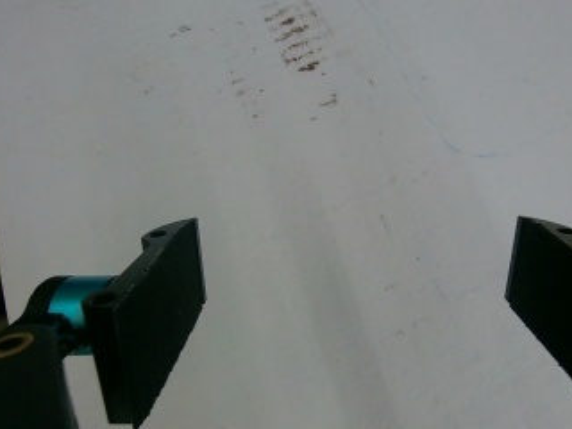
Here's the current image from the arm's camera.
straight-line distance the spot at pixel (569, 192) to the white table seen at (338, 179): 15.6 cm
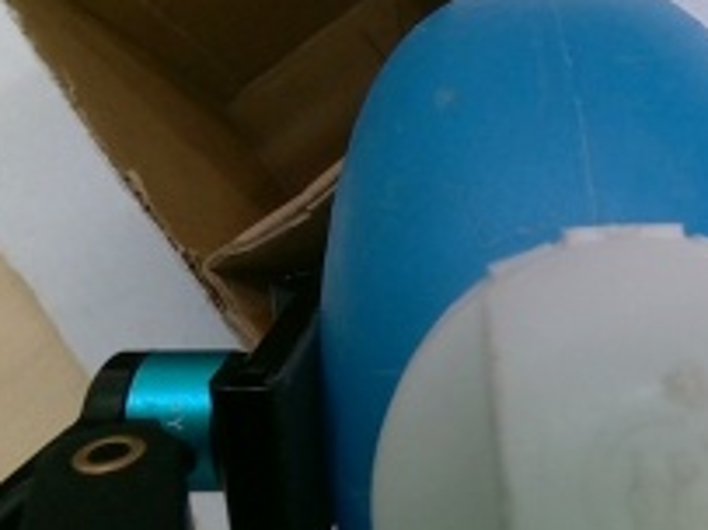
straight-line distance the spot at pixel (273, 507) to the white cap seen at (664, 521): 4.8 cm
